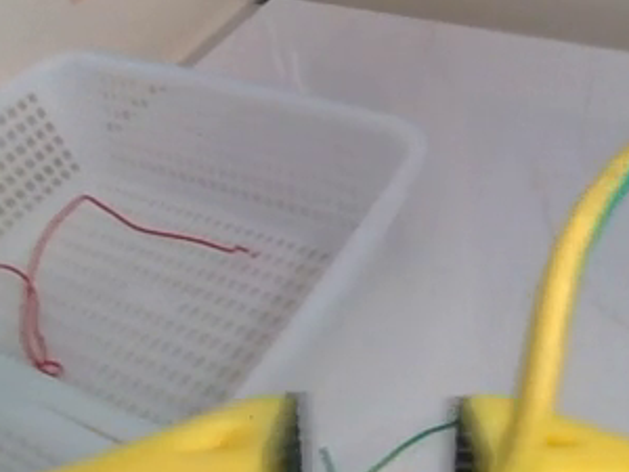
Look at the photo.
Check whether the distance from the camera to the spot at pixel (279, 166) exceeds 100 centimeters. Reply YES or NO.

NO

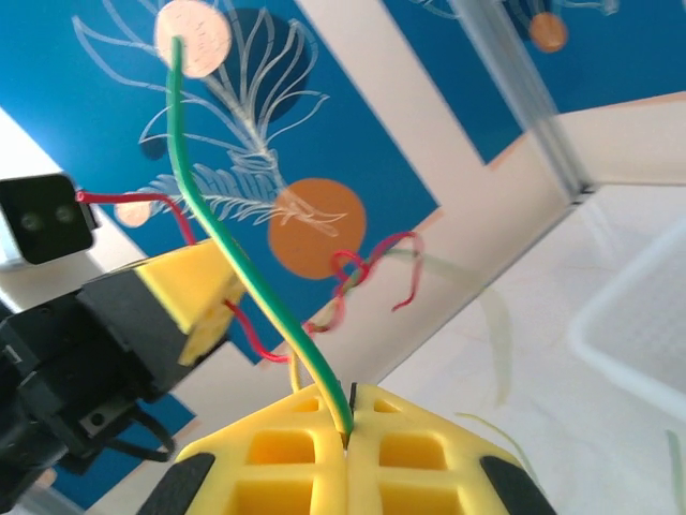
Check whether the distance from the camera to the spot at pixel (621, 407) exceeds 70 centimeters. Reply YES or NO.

NO

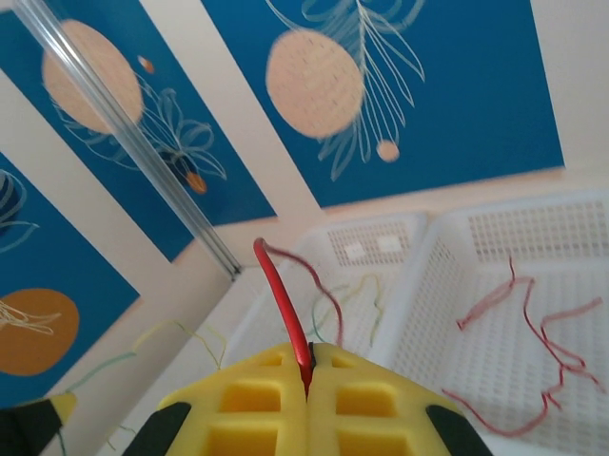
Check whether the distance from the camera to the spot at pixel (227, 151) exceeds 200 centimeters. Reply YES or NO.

NO

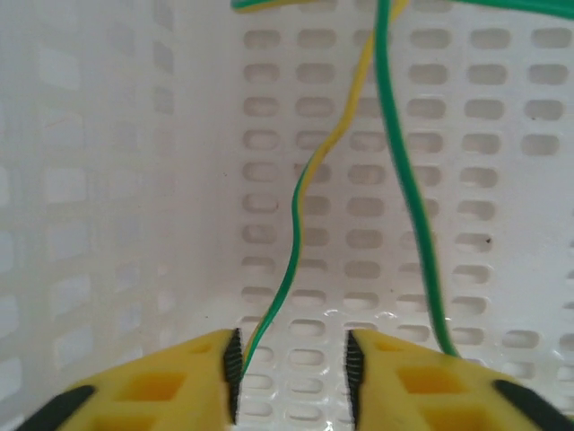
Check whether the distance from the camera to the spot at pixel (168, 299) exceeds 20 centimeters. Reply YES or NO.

NO

